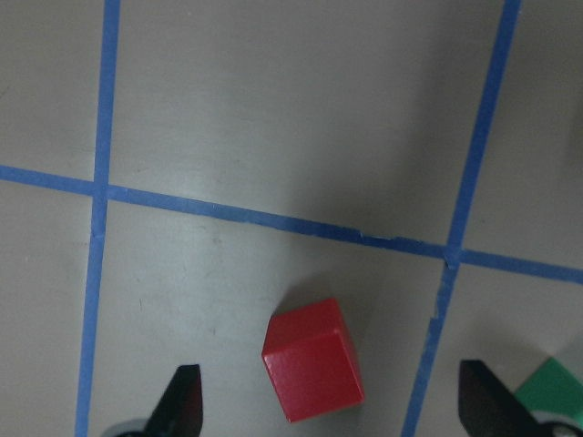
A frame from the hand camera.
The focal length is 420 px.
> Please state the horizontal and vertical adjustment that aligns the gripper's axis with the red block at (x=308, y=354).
Move the gripper 5 millimetres left and 27 millimetres down.
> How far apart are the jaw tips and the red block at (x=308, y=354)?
About 81 millimetres from the red block at (x=308, y=354).
